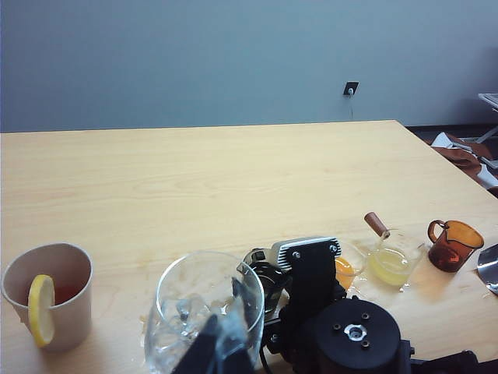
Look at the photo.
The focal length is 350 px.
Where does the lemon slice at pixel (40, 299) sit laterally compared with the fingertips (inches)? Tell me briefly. Maybe 6.4 in left.
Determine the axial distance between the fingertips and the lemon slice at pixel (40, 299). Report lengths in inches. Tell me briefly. Still 5.4 in.
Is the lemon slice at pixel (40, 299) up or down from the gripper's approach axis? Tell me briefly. The gripper should go down.
